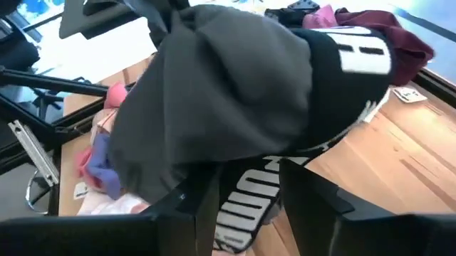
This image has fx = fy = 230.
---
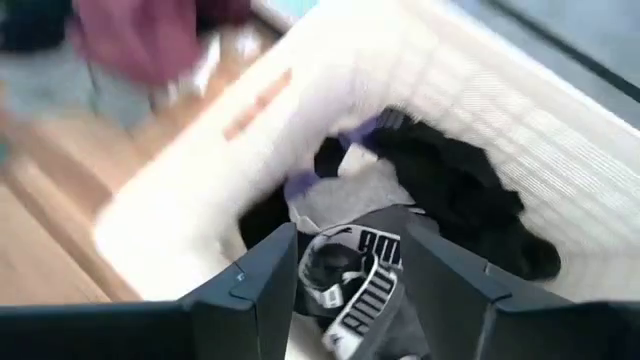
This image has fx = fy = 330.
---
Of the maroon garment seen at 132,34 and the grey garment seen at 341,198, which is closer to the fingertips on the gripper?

the grey garment

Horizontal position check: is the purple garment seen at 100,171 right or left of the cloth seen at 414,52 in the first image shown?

left

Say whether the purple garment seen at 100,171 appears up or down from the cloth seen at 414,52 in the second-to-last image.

down

